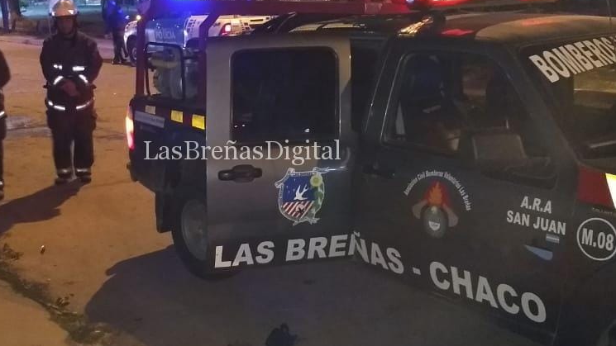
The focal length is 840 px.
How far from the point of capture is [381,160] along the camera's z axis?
451 centimetres

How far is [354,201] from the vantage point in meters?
4.75

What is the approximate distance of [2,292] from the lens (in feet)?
18.3

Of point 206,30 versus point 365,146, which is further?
point 206,30

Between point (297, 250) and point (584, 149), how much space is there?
1784mm

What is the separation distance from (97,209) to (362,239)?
3854 millimetres

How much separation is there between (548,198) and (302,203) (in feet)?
4.97

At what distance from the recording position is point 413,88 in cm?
473

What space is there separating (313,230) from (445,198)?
36.4 inches

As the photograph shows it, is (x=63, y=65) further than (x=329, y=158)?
Yes

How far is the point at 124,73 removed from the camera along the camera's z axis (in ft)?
62.4

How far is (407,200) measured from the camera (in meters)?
4.38

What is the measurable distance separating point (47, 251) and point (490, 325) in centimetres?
353

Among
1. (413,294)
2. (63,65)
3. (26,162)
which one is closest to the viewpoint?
(413,294)

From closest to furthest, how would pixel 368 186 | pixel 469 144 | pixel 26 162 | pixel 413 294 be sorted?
pixel 469 144
pixel 368 186
pixel 413 294
pixel 26 162

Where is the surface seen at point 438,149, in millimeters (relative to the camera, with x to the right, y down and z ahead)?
(650, -121, 4285)

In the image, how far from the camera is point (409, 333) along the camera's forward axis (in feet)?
16.6

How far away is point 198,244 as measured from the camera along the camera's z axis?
5.72 metres

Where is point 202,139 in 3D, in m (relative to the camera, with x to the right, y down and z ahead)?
(-0.64, -0.20, 5.09)

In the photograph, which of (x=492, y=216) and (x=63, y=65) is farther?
(x=63, y=65)

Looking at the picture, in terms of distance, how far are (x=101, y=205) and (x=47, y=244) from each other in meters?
1.21

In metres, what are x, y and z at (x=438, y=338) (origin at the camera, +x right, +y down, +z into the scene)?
(0.75, 0.95, 4.98)

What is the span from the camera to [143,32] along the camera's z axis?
668 centimetres
